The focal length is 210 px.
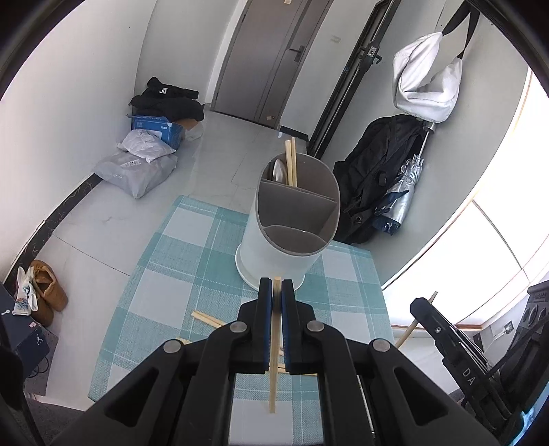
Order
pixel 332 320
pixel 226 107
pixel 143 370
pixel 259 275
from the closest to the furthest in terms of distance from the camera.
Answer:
1. pixel 143 370
2. pixel 259 275
3. pixel 332 320
4. pixel 226 107

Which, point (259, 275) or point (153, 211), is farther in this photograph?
point (153, 211)

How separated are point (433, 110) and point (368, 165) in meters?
0.238

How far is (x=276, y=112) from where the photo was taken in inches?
85.75

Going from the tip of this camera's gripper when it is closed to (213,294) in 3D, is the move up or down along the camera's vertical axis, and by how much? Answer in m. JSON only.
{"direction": "down", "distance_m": 0.049}

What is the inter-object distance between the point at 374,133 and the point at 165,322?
684 mm

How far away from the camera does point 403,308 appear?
567 mm

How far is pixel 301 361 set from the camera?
64mm

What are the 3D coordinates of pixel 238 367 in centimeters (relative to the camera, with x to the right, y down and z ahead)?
(-1.3, 4.7, 6.4)

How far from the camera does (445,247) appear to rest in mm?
393

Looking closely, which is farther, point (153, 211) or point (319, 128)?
point (319, 128)

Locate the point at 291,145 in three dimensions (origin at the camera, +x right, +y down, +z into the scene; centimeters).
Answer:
(2.3, -11.5, 25.9)

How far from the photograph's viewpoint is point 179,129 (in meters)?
1.137

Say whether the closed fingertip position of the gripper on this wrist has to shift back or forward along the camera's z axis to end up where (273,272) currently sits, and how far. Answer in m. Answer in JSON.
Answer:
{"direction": "forward", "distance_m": 0.138}

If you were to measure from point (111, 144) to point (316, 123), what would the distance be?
6.936 ft

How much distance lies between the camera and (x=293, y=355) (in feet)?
0.220

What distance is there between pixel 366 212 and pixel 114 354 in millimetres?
606

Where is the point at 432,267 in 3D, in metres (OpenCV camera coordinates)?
(0.420, 0.088, 0.441)

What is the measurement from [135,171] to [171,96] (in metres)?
0.518

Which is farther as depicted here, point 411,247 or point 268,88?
point 268,88

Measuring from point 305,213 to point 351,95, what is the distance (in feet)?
2.787

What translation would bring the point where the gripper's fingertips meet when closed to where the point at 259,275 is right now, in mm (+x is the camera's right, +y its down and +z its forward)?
(-19, 21, 153)

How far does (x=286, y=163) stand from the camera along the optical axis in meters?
0.269

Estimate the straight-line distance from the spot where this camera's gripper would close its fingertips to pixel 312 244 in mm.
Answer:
136

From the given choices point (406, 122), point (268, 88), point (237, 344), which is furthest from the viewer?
point (268, 88)

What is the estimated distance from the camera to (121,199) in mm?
838

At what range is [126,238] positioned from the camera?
720 millimetres
